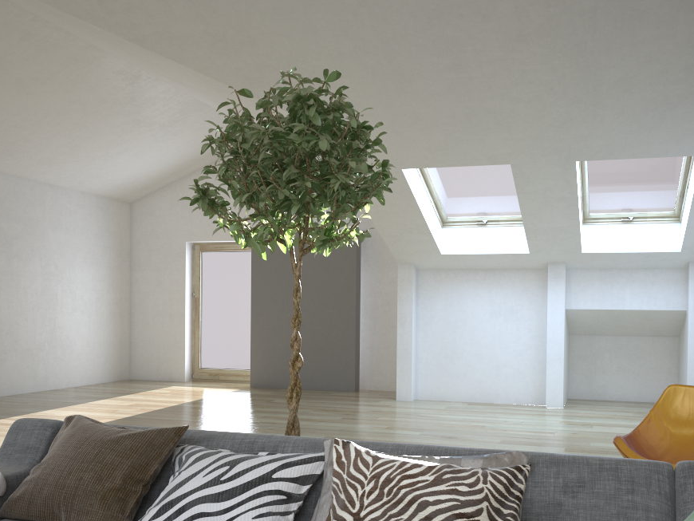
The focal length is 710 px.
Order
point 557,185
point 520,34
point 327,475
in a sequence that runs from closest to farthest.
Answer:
point 327,475 → point 520,34 → point 557,185

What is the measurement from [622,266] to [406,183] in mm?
2866

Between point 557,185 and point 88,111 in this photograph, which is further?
point 88,111

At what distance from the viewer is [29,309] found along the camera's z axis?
377 inches

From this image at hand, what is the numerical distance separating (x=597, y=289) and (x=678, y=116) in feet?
9.84

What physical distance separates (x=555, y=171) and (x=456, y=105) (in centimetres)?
127

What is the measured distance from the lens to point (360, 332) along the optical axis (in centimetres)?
1006

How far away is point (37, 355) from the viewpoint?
9.66m

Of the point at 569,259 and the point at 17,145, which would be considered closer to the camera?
the point at 569,259

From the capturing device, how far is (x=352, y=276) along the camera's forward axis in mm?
9833

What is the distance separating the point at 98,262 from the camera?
35.5ft

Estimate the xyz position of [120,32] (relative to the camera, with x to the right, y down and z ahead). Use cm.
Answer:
(-172, -174, 580)

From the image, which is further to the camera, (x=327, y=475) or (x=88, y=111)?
(x=88, y=111)

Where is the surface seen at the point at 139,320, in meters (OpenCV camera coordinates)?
(-3.23, 0.95, 11.37)

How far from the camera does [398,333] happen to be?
8812 mm

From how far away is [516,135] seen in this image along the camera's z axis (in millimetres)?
6127

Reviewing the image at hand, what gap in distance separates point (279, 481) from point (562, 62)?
4220 millimetres

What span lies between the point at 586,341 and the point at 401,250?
275 centimetres

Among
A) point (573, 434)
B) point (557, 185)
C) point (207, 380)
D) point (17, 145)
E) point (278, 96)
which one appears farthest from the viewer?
point (207, 380)

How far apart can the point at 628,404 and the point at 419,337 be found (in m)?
2.71

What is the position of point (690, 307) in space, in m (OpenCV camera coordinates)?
(3.84, 0.51, 7.63)

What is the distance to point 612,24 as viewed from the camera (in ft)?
15.9

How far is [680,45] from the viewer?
4.90 meters
